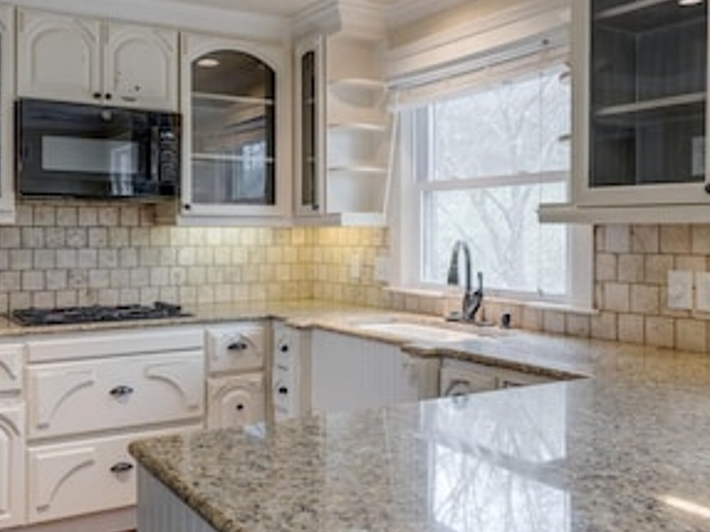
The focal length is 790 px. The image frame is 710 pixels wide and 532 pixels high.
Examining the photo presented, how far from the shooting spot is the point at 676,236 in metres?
2.49

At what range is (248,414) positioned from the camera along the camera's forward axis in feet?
11.2

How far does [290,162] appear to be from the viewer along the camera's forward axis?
3.74 m

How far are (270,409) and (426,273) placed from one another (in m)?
0.93

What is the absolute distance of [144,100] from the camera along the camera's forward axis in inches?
132

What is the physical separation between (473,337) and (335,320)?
669 mm

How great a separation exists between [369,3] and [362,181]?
799mm

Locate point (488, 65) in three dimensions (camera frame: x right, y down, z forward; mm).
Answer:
(504, -776, 3081)

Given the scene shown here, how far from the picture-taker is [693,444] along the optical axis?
1.37 meters

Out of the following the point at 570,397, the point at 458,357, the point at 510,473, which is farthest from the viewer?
the point at 458,357

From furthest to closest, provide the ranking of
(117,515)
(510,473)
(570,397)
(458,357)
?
1. (117,515)
2. (458,357)
3. (570,397)
4. (510,473)

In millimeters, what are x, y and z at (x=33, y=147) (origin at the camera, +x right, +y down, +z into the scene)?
(-1299, -479, 3046)

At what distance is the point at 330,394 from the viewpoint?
10.3 feet

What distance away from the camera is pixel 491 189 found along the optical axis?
3275 mm

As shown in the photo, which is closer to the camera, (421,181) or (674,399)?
(674,399)

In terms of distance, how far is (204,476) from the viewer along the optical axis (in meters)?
1.12

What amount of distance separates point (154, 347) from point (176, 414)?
30 cm

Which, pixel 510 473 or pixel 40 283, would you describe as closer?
pixel 510 473

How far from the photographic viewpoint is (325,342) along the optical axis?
125 inches

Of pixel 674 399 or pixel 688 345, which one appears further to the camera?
pixel 688 345

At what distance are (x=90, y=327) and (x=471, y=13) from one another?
194 centimetres

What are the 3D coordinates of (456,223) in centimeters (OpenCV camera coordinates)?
(43, -19, 346)

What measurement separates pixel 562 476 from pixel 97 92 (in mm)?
2700
